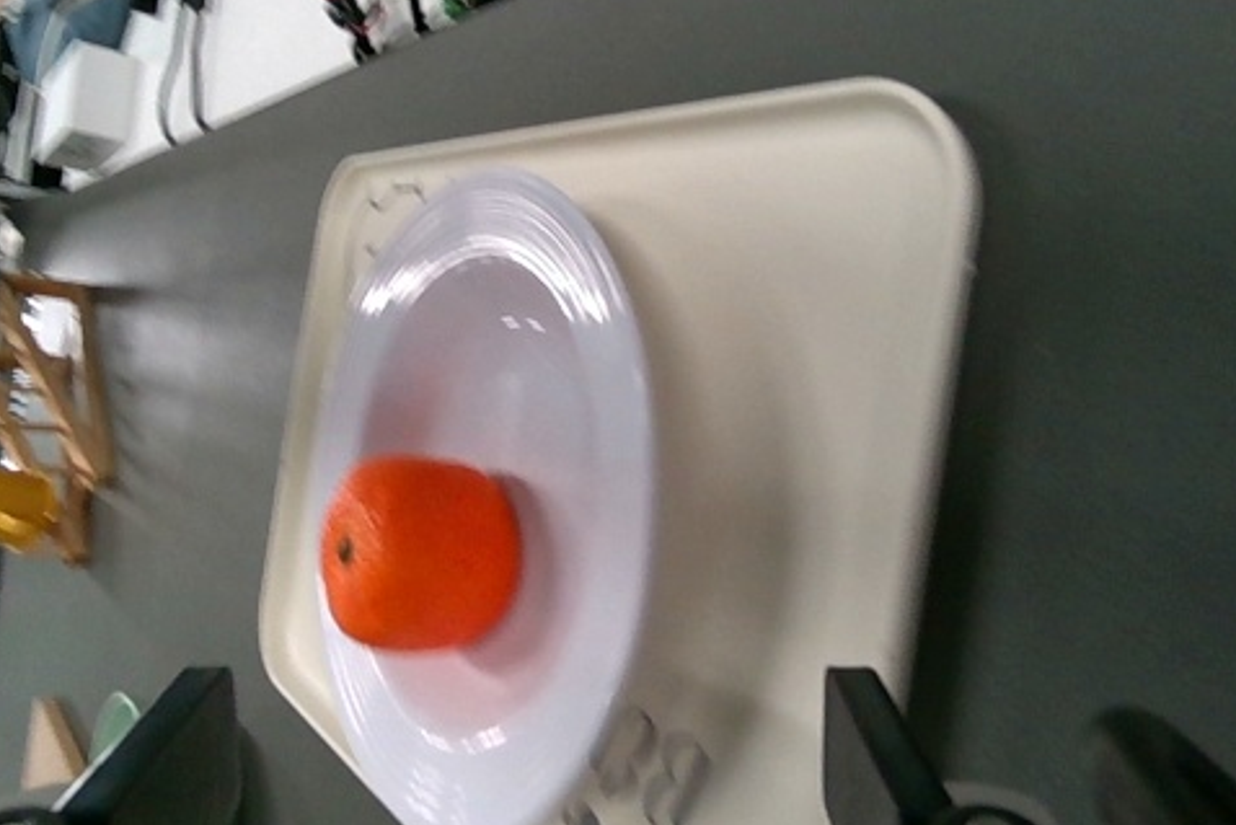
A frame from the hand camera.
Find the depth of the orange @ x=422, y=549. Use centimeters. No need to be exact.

Roughly 33 cm from the viewpoint.

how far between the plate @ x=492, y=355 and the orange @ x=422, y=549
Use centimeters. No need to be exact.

It's about 9 cm.

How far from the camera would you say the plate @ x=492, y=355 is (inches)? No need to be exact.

15 in, roughly.

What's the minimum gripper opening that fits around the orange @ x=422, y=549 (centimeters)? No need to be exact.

Close to 7 cm.

